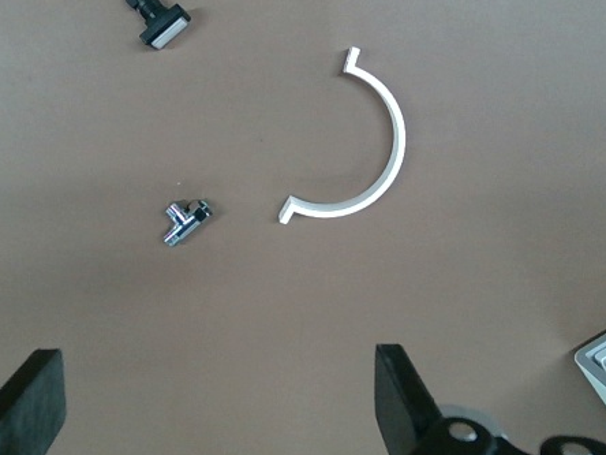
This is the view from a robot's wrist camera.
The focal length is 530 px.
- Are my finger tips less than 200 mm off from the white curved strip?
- No
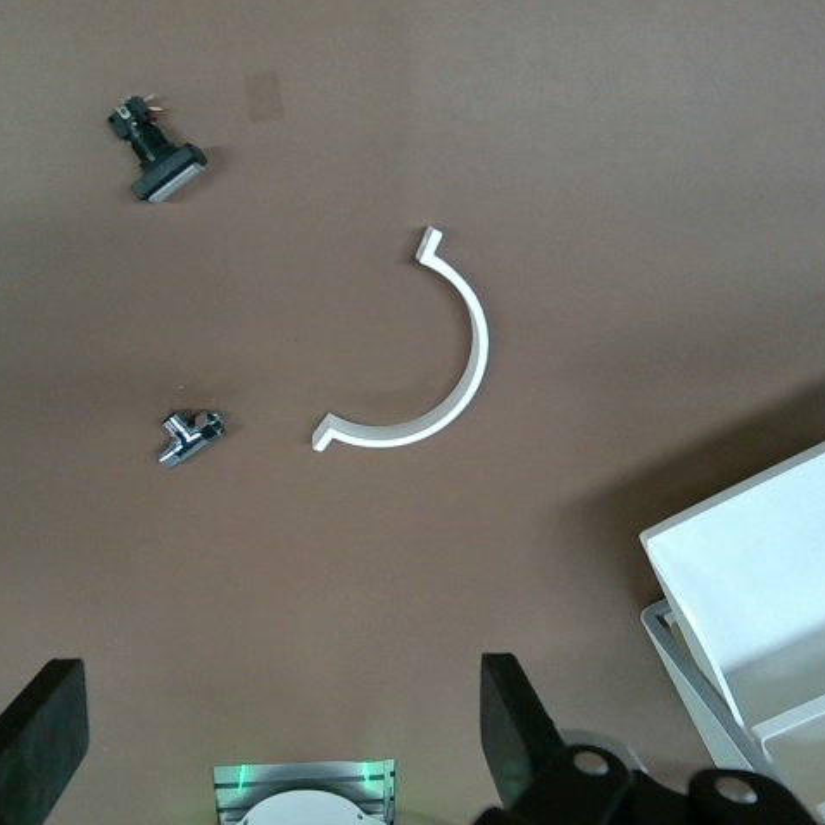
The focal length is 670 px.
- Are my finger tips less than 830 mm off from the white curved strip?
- Yes
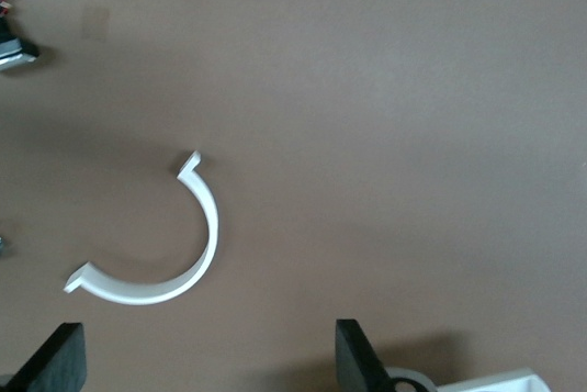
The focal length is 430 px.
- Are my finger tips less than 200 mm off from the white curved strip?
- No
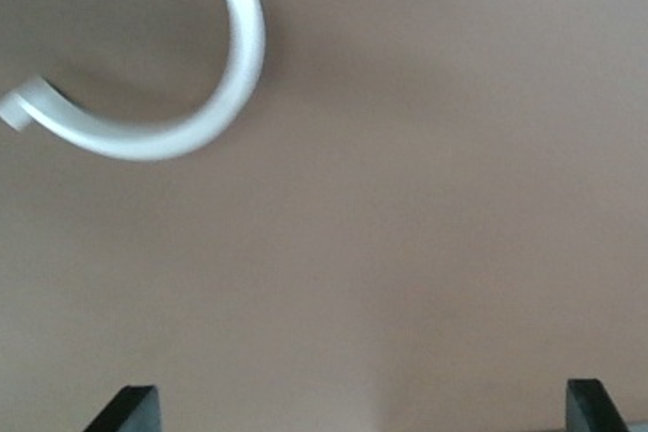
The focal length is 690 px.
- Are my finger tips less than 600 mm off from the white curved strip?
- Yes
